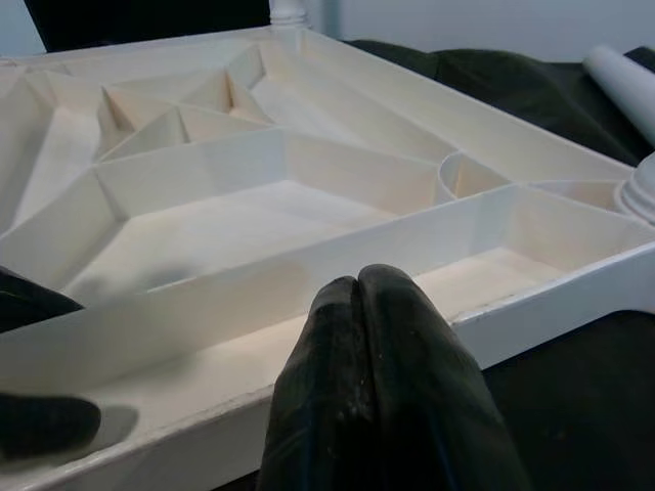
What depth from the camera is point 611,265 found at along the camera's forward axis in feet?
0.416

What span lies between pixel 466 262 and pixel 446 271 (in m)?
0.011

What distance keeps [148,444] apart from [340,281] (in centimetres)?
5.2

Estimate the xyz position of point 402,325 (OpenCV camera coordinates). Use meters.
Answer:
(0.012, 0.014, 0.066)

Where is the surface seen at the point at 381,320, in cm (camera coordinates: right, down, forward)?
(0.9, 1.3, 6.9)

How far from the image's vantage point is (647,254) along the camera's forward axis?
0.130 m

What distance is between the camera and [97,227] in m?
0.192

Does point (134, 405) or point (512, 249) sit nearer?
point (134, 405)

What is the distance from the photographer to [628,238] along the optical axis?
0.147 meters

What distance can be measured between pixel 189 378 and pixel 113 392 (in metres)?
0.025

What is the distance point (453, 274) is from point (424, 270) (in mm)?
12

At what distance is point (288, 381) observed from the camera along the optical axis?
0.210ft

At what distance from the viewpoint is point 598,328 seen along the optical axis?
150 mm

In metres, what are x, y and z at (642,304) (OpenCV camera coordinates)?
(0.114, 0.023, 0.150)

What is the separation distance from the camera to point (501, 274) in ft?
0.545

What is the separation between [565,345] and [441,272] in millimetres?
49

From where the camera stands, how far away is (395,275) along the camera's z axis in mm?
84

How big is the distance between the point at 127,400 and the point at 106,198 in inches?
4.30

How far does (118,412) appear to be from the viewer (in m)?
0.126
